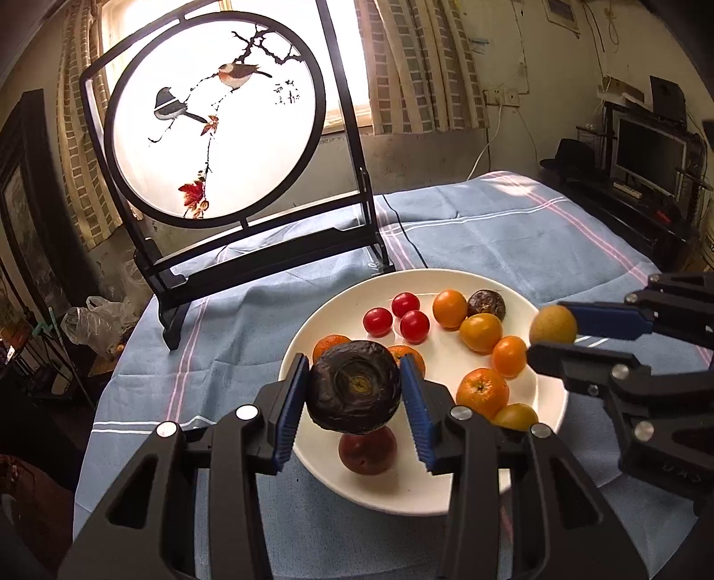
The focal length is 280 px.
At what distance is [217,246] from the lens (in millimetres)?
349

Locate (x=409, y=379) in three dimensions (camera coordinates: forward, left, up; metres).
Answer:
(0.101, -0.022, -0.033)

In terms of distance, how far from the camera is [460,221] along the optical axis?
17.99 inches

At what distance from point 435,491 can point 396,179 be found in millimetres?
1065

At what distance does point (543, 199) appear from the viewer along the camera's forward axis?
1.491 feet

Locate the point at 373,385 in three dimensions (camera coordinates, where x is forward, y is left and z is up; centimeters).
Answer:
(11.1, -0.9, -3.9)

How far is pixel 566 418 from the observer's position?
0.545 feet

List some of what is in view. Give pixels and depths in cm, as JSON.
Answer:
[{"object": "black stand", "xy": [214, 116], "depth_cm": 25.3}, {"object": "white plate", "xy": [393, 491], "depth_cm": 15.5}, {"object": "blue cloth-covered table", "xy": [491, 223], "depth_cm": 43.2}, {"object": "dark wrinkled passion fruit", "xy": [355, 387], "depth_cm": 11.1}]

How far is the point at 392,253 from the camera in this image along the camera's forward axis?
1.382 ft

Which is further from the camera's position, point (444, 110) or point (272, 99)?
point (444, 110)

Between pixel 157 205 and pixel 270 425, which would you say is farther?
pixel 157 205

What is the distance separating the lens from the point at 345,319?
29.9cm

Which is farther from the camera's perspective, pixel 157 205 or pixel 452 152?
pixel 452 152

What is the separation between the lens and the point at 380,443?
16.6 centimetres

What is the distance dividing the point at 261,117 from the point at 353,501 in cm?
39.2

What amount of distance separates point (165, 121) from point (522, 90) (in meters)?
1.325

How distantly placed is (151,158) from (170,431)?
350mm

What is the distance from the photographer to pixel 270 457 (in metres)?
0.063
